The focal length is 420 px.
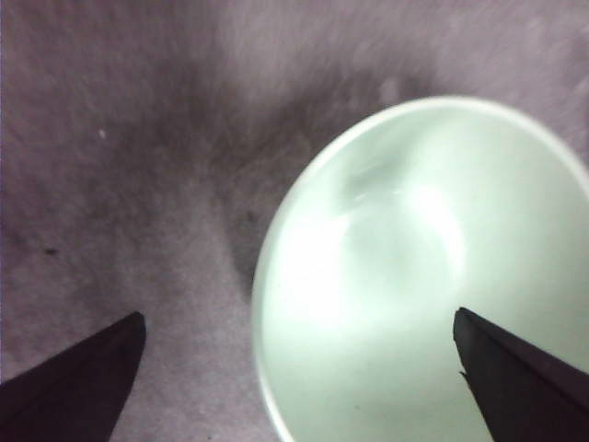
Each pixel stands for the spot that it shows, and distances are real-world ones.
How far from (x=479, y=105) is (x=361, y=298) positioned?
0.088 meters

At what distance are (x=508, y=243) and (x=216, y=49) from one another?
0.475 feet

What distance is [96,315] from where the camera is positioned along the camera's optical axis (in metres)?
0.159

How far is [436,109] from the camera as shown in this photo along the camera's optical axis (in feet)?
0.444

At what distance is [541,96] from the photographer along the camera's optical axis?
211 millimetres

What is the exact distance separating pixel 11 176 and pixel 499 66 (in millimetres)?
216

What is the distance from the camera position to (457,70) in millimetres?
198

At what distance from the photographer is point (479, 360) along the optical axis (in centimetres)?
10.6

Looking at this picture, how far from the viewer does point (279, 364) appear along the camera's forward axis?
5.30 inches

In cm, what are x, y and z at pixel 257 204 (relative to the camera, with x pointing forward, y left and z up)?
(17.5, 1.9, 0.7)

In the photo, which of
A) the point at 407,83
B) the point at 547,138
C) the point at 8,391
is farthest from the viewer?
the point at 407,83

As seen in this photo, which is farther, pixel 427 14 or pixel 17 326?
pixel 427 14

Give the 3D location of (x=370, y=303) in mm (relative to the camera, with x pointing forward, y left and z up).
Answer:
(179, -30, -35)

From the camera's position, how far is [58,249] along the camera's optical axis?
0.156 metres

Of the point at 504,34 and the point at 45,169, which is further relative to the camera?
the point at 504,34

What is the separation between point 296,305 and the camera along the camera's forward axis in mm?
162

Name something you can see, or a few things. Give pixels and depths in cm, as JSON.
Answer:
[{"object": "bowl", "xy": [433, 277], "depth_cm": 18.7}]

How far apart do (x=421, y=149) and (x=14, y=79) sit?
15.1 centimetres
